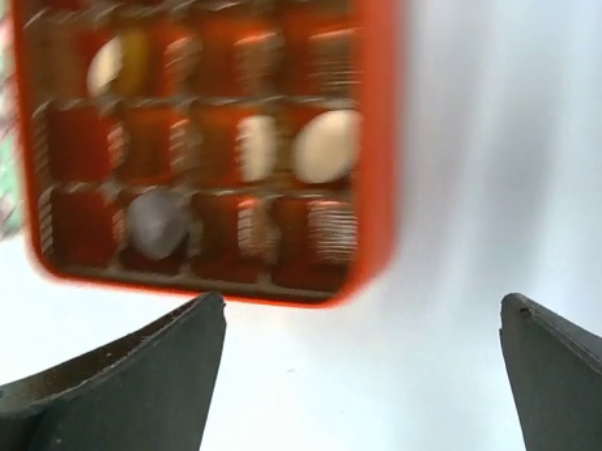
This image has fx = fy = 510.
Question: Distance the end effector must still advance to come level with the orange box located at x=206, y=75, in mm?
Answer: Around 142 mm

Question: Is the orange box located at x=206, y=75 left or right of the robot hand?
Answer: Left

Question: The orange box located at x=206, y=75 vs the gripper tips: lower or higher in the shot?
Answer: Higher

